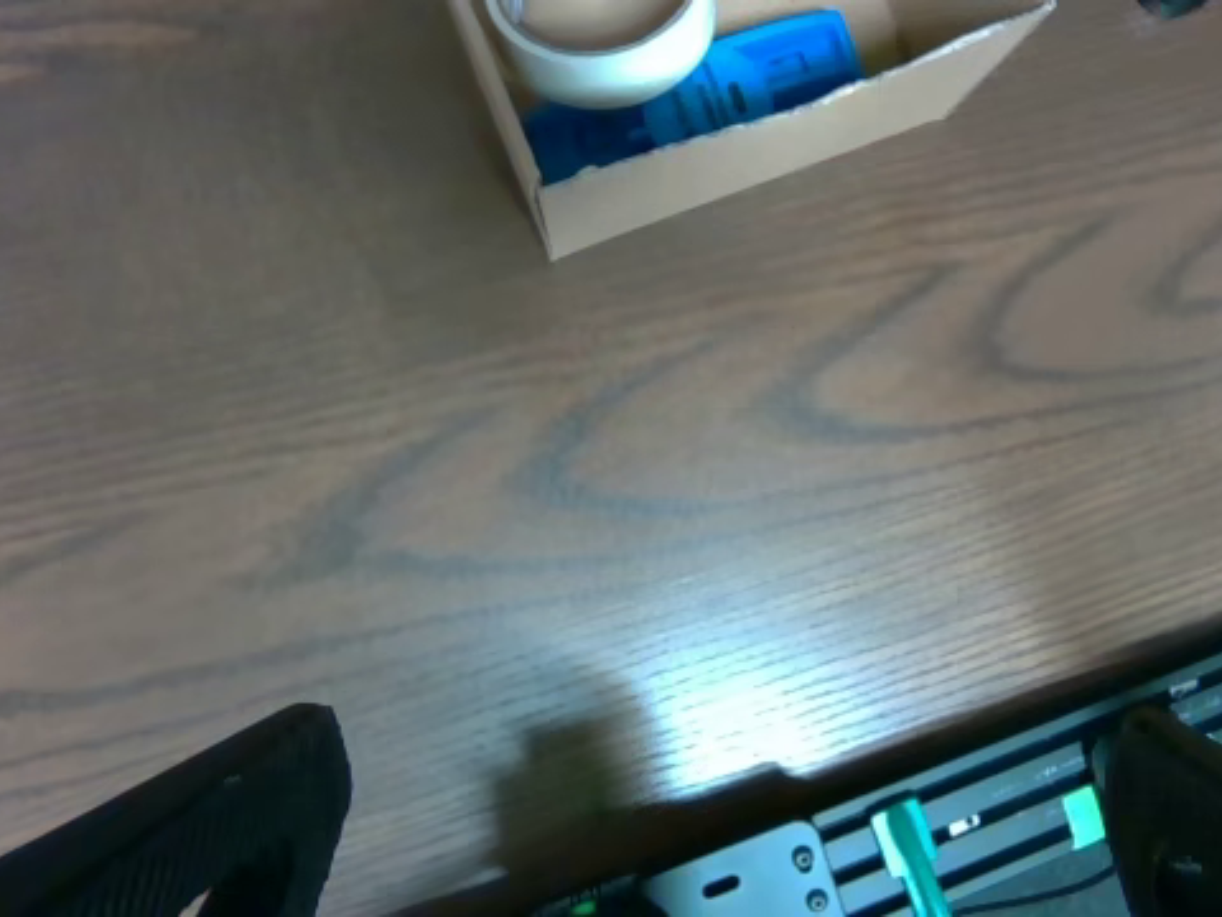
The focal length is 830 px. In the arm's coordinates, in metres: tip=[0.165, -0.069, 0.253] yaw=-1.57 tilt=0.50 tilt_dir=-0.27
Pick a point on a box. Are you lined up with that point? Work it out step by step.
Box: pixel (897, 103)
Spot straight below the gripper: (625, 554)
Gap right in the picture ≈ 0.101 m
Gap up in the picture ≈ 0.181 m
Picture right, in the arm's axes = (cos(yaw), sin(yaw)) = (cos(-1.57), sin(-1.57)) = (0.001, -1.000)
Picture up, in the arm's axes = (-sin(yaw), cos(yaw)) = (1.000, 0.001)
Move = gap right * picture right + gap up * picture up = 0.101 * (0.001, -1.000) + 0.181 * (1.000, 0.001) = (0.181, -0.101) m
New position = tip + move = (0.165, -0.069) + (0.181, -0.101) = (0.346, -0.170) m
Length of the move = sqrt(0.181^2 + (-0.101)^2) = 0.207 m
Lined up (within 0.02 m)? 0.207 >= 0.02, so no
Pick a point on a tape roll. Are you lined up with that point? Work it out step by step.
Tape roll: pixel (619, 77)
Spot straight below the gripper: (625, 554)
Gap right in the picture ≈ -0.007 m
Gap up in the picture ≈ 0.183 m
Picture right, in the arm's axes = (cos(yaw), sin(yaw)) = (cos(-1.57), sin(-1.57)) = (0.001, -1.000)
Picture up, in the arm's axes = (-sin(yaw), cos(yaw)) = (1.000, 0.001)
Move = gap right * picture right + gap up * picture up = -0.007 * (0.001, -1.000) + 0.183 * (1.000, 0.001) = (0.183, 0.007) m
New position = tip + move = (0.165, -0.069) + (0.183, 0.007) = (0.348, -0.062) m
Length of the move = sqrt(0.183^2 + 0.007^2) = 0.183 m
Lined up (within 0.02 m)? 0.183 >= 0.02, so no
